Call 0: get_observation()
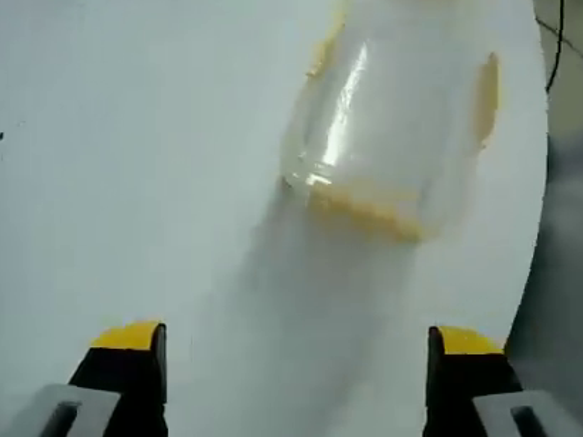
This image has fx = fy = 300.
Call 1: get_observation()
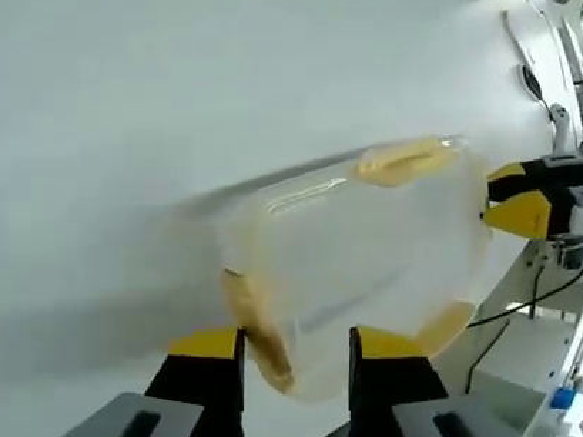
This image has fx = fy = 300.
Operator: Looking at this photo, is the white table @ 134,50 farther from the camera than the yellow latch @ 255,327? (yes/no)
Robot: Yes
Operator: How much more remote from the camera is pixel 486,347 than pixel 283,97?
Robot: 178.1 centimetres
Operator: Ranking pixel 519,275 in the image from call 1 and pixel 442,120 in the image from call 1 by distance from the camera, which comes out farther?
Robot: Pixel 519,275 in the image from call 1
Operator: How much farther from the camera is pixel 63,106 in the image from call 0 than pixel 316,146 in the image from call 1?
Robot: 3.3 centimetres
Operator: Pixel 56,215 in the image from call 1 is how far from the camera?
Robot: 12.8 centimetres
